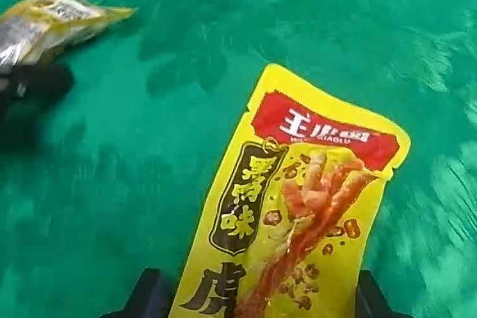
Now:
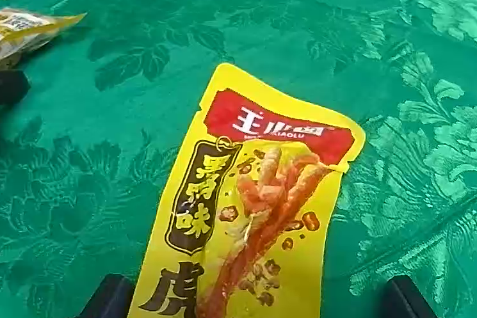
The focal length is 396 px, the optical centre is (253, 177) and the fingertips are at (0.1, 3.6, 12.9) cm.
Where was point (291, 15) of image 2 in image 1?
[353, 30]
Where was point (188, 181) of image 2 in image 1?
[234, 182]
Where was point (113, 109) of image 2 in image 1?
[163, 115]
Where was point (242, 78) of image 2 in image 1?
[290, 80]
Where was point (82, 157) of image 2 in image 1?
[126, 157]
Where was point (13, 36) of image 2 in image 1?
[58, 27]
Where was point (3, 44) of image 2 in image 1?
[48, 35]
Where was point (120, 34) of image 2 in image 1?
[173, 33]
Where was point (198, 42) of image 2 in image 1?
[257, 52]
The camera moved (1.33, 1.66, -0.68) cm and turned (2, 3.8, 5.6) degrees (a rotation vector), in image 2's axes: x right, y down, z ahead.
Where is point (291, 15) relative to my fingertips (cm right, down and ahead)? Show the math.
In image 1: (353, 30)
Lens distortion: noticeable, but triangulation still works here
Without the rotation = (353, 30) rotated by (-2, -3.8, -5.6) degrees = (311, 40)
Parallax in y = 40 - 15 = 25 px
Pixels from centre = 40 - 177 = -137 px
Depth = (focal length * move down - pixels from centre * move ahead) / parallax = (396 * 1.66 - (-137) * (-0.68)) / 25 = (657.36 - 93.16) / 25 = 564.2 / 25 = 22.6 cm
Right of the camera ≈ 2.3 cm
Down from the camera ≈ -9.9 cm
From the fingertips = (right, down, depth) - fingertips = (2.3, -9.9, 22.6) - (0.1, 3.6, 12.9) = (2.2, -13.5, 9.7) cm
Between the fingers? no
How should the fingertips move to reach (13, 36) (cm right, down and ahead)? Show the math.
In image 1: (58, 27)
Lens distortion: too large to triangulate
Depth by eye ≈ 19.0 cm
Right of the camera ≈ -14.0 cm
Down from the camera ≈ -8.3 cm
From the fingertips = (right, down, depth) - fingertips = (-14.0, -8.3, 19.0) - (0.1, 3.6, 12.9) = (-14.1, -11.9, 6.1) cm
Between the fingers? no
